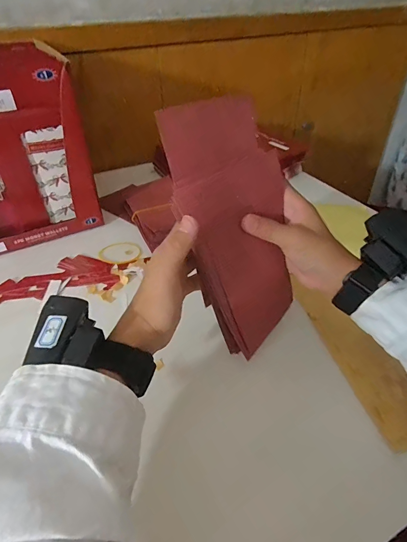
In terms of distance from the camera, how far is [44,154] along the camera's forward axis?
0.474 m

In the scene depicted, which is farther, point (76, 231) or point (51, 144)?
point (76, 231)

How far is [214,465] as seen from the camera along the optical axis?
0.349 meters

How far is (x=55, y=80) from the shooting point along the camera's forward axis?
1.430 ft

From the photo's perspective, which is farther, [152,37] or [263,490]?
[152,37]

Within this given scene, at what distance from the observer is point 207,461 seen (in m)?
0.350

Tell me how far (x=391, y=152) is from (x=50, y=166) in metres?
1.268

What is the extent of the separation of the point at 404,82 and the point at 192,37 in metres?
0.823

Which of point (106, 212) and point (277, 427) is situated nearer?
point (277, 427)

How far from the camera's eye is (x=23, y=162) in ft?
1.536

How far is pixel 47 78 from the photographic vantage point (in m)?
0.432

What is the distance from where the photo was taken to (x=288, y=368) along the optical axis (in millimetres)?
366

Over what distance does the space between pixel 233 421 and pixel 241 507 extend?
0.076m

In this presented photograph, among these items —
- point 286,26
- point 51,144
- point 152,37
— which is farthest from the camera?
point 286,26

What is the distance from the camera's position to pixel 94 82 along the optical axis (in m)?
0.671

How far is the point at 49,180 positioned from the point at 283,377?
1.368 ft

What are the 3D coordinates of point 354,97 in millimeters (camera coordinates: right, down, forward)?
(545, -627, 1236)

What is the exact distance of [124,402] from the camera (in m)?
0.216

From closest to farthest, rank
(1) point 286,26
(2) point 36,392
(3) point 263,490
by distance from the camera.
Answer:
(2) point 36,392, (3) point 263,490, (1) point 286,26

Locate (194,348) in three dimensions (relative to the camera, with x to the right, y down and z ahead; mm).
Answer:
(-10, 85, 376)

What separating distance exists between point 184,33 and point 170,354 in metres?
0.646

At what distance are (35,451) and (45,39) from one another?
66.8 cm

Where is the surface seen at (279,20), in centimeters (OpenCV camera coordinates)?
(17.0, -55.8, 76.4)
